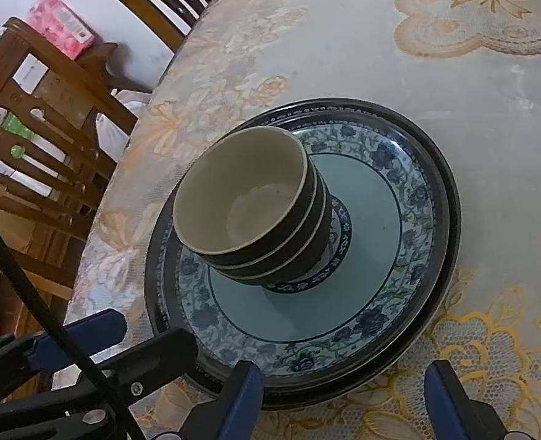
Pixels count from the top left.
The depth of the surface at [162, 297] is 21.0 centimetres.
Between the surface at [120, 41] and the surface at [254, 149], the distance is 169.8 centimetres.
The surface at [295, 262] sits 14.7 centimetres from the camera.
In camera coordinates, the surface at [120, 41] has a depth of 149.9 centimetres.
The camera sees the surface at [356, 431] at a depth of 14.5 centimetres.
